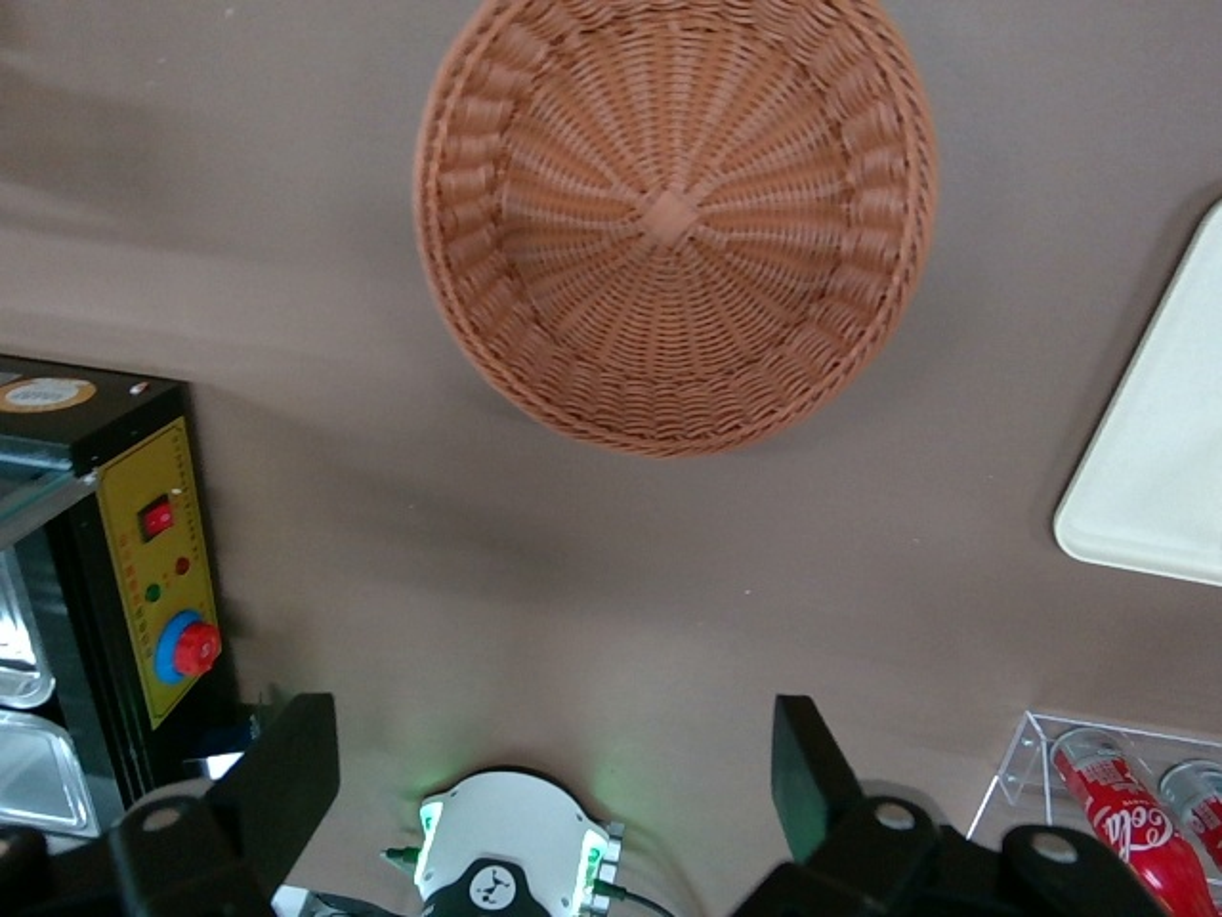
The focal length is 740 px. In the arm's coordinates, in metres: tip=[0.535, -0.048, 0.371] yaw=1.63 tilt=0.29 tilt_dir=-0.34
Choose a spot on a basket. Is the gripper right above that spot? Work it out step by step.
Basket: pixel (674, 213)
Where the gripper would land: (655, 321)
Offset right in the image: about 0.012 m
Offset up in the image: about 0.067 m
Image right, in the arm's axes = (cos(yaw), sin(yaw)) = (cos(1.63), sin(1.63)) = (-0.059, 0.998)
Image up, in the arm's axes = (-sin(yaw), cos(yaw)) = (-0.998, -0.059)
Move = offset right * image right + offset up * image up = 0.012 * (-0.059, 0.998) + 0.067 * (-0.998, -0.059) = (-0.068, 0.008) m
Target = tip + move = (0.535, -0.048) + (-0.068, 0.008) = (0.467, -0.040) m
Length of the move = sqrt((-0.068)^2 + 0.008^2) = 0.068 m
Lined up (within 0.02 m)? 0.068 >= 0.02, so no
